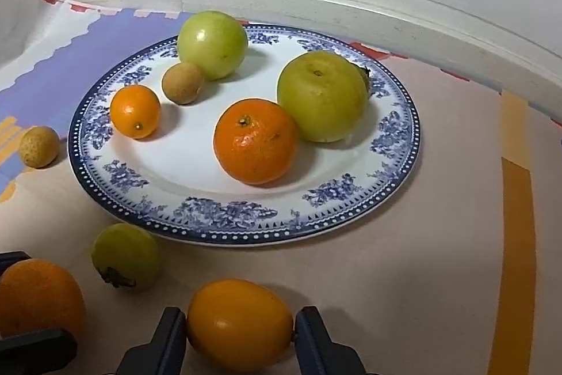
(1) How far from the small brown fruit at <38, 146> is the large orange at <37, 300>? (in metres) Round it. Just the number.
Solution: 0.12
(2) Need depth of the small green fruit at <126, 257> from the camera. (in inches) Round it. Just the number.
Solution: 5
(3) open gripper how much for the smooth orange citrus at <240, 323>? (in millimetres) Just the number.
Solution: 37
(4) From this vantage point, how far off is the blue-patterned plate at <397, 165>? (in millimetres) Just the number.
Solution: 169
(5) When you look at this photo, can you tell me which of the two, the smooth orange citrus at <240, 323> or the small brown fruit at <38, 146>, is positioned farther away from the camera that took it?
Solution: small brown fruit
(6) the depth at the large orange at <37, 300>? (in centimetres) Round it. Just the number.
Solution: 11
